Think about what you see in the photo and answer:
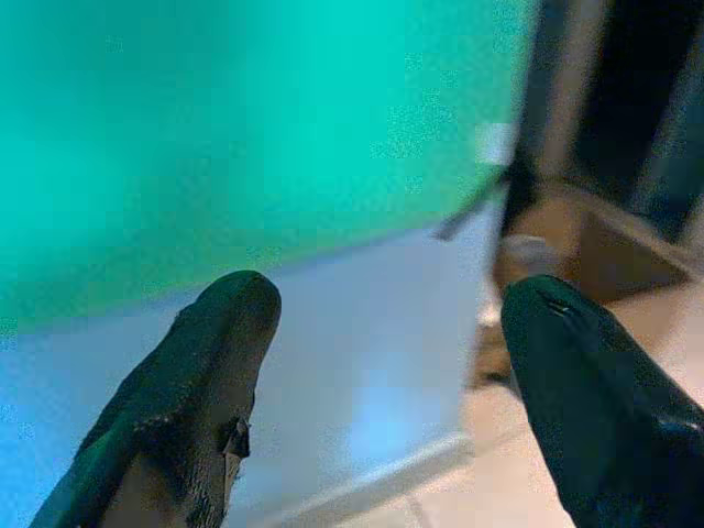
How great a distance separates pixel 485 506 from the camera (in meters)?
0.82

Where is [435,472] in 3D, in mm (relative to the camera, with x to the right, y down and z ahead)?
(153, 401, 855)

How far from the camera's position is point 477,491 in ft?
2.76

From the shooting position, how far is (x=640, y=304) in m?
0.85

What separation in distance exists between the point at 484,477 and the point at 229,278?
0.91 metres

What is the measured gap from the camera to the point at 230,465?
0.250 ft

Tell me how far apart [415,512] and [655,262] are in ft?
2.22

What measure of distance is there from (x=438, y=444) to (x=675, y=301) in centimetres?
54.5

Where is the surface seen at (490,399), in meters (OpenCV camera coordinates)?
(0.292, 0.297, 0.970)

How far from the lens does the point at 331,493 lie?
81.4cm

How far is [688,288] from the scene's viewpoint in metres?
0.86

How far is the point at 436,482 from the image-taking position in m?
0.86

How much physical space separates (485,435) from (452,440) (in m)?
0.11

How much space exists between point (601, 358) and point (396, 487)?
0.87m

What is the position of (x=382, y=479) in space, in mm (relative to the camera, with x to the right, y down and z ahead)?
(50, 399, 823)

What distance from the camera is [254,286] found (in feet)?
0.32

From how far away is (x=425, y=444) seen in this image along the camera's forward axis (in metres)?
0.85
